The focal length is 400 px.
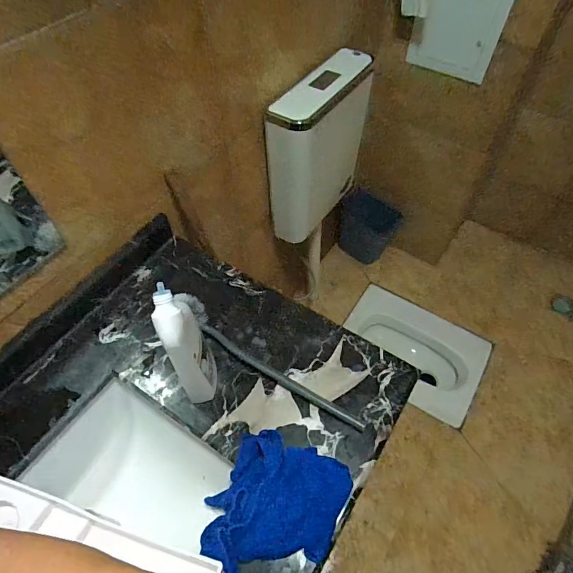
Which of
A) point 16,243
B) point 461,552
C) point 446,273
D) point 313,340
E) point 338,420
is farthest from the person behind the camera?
point 446,273

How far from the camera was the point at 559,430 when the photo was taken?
4.104 feet

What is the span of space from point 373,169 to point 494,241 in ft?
1.808

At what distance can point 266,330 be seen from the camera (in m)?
0.667

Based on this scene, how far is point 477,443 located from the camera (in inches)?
50.52

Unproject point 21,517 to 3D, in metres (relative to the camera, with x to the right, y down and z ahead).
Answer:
(-0.311, 0.270, 0.464)

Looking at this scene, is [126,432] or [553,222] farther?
[553,222]

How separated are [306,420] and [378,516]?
78.1 centimetres

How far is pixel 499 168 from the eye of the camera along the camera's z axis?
146.0 centimetres

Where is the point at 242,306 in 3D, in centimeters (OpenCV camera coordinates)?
(-7.7, 3.4, 69.1)

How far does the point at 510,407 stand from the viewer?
52.30 inches

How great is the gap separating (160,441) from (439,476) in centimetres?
93.6

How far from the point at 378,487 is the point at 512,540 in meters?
0.382

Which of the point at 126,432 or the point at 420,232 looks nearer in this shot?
the point at 126,432

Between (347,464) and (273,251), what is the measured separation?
72.0 centimetres

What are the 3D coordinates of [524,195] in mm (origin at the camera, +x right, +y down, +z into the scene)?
(871, -332, 1446)

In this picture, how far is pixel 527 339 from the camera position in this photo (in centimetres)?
143.1

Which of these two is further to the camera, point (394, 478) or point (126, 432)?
point (394, 478)

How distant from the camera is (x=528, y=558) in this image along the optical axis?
1081 millimetres

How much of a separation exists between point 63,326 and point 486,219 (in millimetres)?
1486

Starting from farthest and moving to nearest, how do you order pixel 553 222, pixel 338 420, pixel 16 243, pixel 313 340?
pixel 553 222 > pixel 16 243 > pixel 313 340 > pixel 338 420

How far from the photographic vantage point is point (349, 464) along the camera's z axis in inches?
21.38

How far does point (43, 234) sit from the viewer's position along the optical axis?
28.57 inches
